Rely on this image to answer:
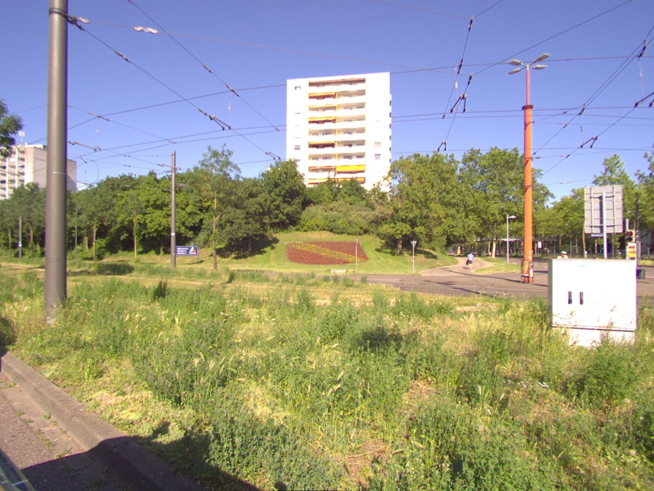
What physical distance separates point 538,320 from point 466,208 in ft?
225

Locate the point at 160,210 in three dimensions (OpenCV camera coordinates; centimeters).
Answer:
(-2270, -458, 5473)

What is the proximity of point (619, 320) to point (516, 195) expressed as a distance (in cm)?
6818

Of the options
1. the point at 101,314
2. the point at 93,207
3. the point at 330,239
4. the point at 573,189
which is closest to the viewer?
the point at 101,314

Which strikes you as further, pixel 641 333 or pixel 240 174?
pixel 240 174

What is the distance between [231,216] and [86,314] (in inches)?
1435

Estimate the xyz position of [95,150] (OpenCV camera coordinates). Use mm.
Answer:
(-9130, -3635, 15654)

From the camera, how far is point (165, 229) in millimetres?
50678

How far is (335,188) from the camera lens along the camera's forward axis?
208 feet

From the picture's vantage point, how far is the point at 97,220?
1450 inches

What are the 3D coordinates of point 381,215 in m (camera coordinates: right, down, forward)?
(7.15, -3.90, 54.59)

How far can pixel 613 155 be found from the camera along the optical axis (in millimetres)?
55799

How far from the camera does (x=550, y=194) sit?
71.8m

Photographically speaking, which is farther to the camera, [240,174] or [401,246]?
[401,246]

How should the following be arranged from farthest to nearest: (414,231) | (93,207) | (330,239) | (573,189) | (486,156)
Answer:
1. (486,156)
2. (573,189)
3. (330,239)
4. (414,231)
5. (93,207)

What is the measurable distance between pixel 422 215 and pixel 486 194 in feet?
124

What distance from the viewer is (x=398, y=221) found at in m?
46.3

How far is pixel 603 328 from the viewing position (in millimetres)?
6507

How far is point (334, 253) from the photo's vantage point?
46891mm

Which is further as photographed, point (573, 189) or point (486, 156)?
point (486, 156)

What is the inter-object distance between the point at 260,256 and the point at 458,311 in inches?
1524

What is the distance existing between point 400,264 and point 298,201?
16159mm

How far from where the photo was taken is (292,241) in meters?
51.6
